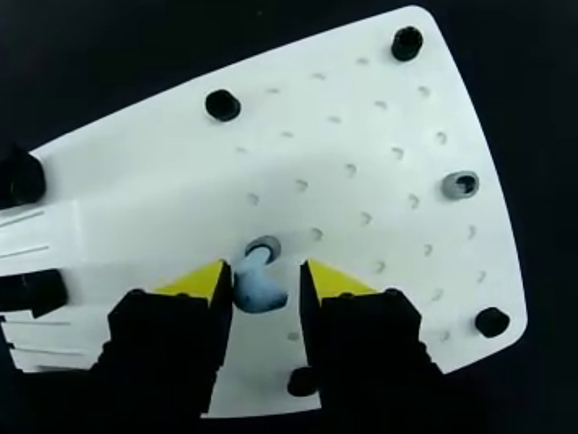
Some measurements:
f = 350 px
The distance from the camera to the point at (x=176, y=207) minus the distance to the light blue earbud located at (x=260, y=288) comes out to 0.04 m.
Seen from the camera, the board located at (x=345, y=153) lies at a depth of 0.13 m.
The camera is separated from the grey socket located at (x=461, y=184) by 0.12 m.
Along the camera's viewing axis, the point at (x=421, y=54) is 0.13 m out.
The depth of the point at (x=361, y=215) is 0.13 m.
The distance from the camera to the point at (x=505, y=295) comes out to 0.13 m.
